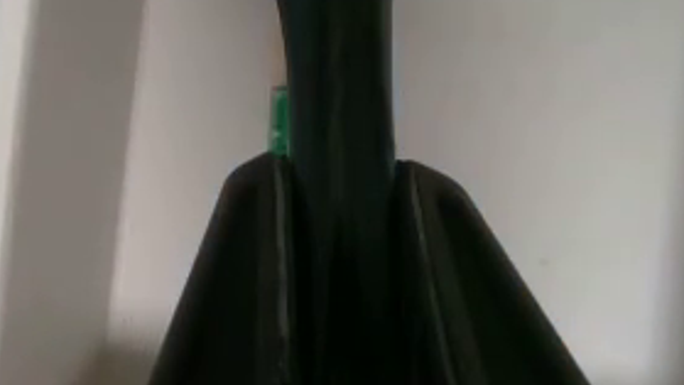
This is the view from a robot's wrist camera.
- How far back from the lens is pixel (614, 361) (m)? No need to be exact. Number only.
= 0.44
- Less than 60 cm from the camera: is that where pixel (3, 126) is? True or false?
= true
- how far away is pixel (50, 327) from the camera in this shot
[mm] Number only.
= 372
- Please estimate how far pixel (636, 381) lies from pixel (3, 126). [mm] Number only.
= 348
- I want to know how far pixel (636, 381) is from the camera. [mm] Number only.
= 445
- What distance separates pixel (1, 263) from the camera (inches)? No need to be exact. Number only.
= 13
